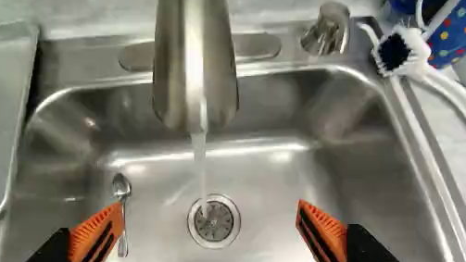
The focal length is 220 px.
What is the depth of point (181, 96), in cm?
11.4
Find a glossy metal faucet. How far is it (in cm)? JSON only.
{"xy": [195, 91], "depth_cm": 11.3}
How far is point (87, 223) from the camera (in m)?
0.144
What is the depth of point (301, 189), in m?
0.484
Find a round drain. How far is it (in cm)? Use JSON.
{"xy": [216, 230], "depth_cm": 47.5}
